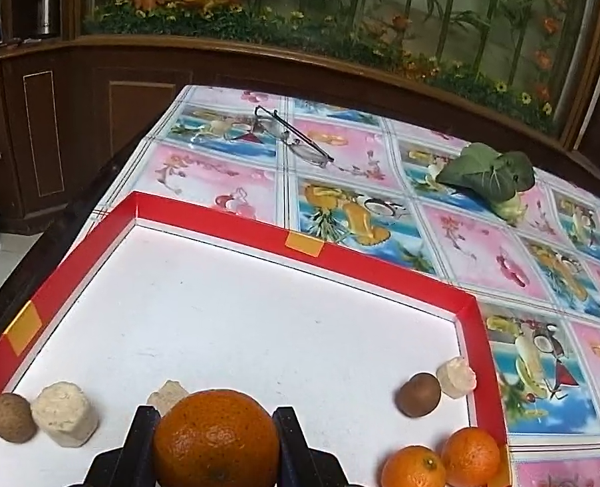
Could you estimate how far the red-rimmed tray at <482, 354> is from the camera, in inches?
Maybe 9.4 inches.
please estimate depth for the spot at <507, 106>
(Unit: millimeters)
About 1253 millimeters from the camera.
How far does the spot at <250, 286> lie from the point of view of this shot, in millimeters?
About 253 millimeters from the camera.
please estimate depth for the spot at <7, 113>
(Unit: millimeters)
1006 millimeters.
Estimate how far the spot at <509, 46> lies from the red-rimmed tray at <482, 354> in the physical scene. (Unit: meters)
1.378 meters
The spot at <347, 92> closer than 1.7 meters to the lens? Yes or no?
Yes
